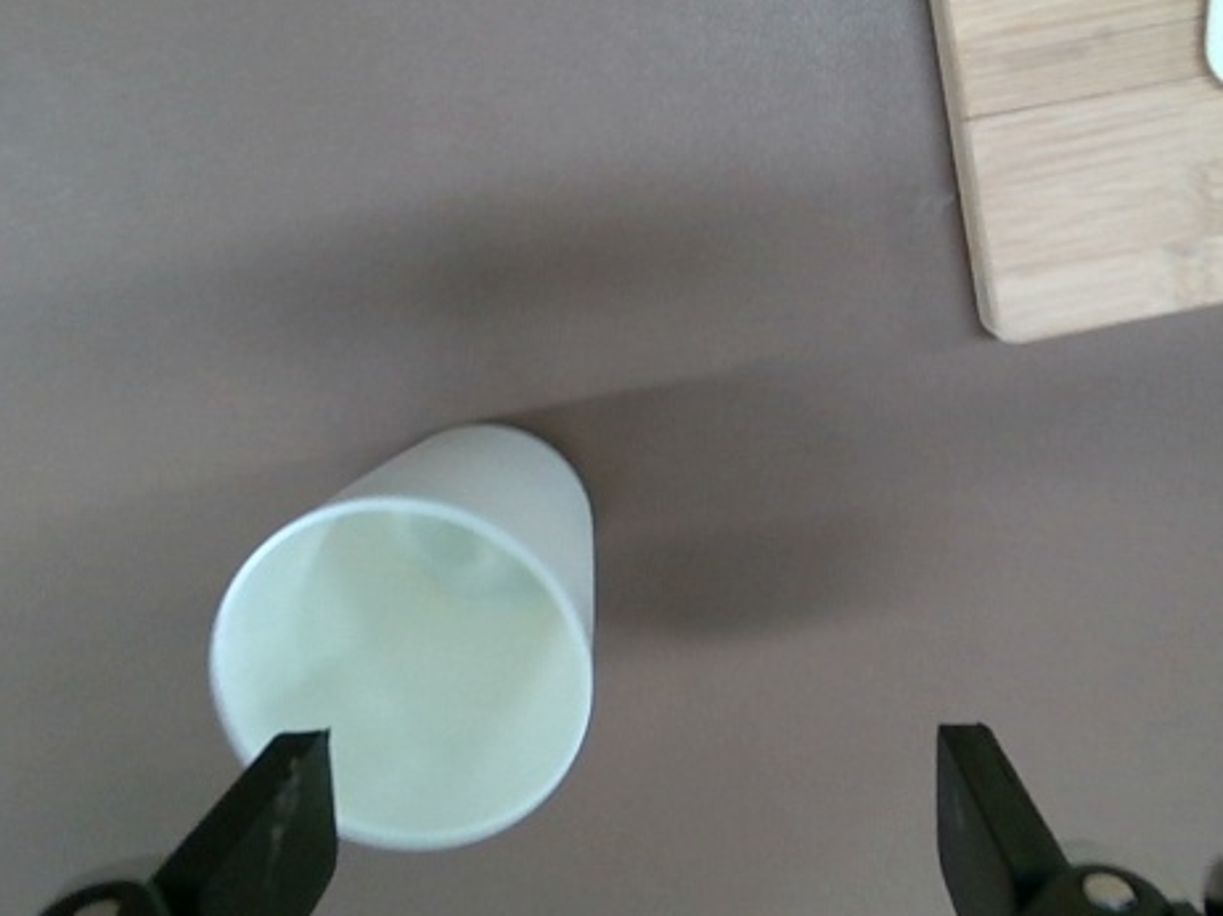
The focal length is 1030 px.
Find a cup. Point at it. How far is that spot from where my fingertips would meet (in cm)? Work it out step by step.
Where the fingertips would meet: pixel (634, 742), depth ≈ 16.4 cm
Cup: pixel (411, 618), depth ≈ 25.9 cm
Ahead = object depth - fingertip depth = 25.9 - 16.4 = 9.5 cm
Right of the fingertips ≈ -6.3 cm
Down from the fingertips ≈ 0.3 cm
Straight-line distance = √(ahead² + right² + down²) = √(9.5² + (-6.3)² + 0.3²) = 11.4 cm
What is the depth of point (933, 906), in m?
0.30
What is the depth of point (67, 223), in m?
0.26
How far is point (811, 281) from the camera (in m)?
0.26
